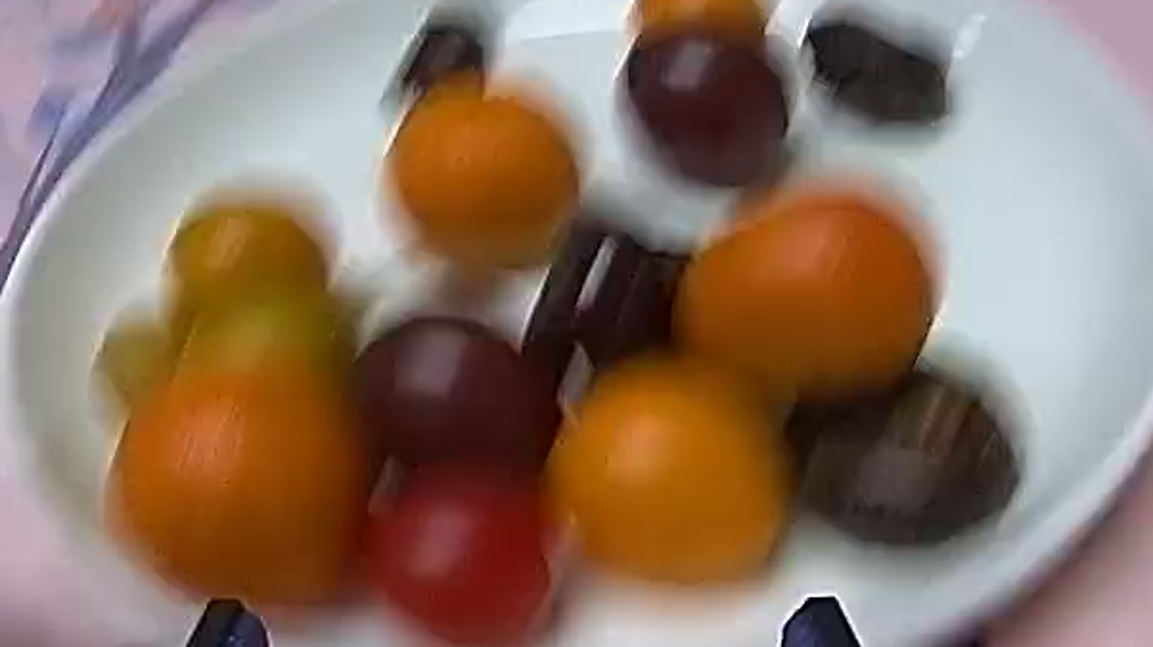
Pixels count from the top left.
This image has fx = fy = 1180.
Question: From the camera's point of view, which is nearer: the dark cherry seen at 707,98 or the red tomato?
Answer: The red tomato

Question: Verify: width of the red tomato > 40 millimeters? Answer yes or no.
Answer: No

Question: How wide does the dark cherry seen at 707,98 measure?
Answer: 37 millimeters

